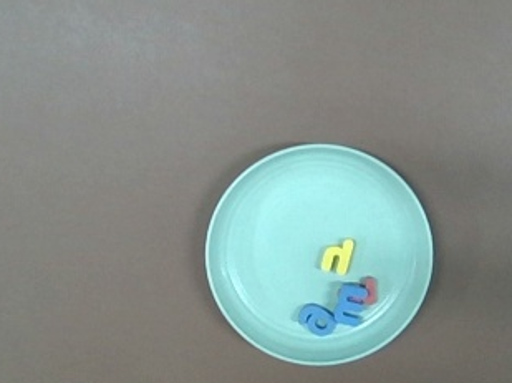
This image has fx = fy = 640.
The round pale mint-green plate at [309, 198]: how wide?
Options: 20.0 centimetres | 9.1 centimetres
20.0 centimetres
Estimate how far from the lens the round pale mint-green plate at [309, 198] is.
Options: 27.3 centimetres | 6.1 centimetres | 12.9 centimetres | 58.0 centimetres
58.0 centimetres
